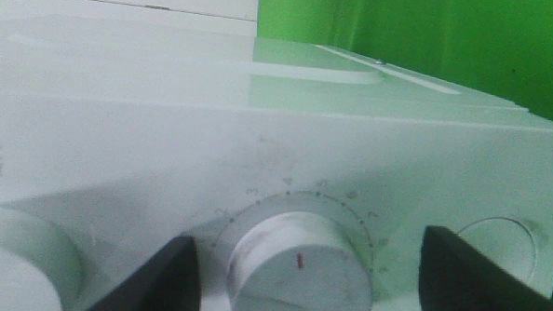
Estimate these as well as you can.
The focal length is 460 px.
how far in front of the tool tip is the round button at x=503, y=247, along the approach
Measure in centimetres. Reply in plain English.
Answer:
Measured along the approach axis, the fingertips are short of the round button at x=503, y=247 by 2.3 centimetres.
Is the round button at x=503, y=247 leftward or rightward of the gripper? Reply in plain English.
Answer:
To bring the tool in line with the round button at x=503, y=247, nudge it right.
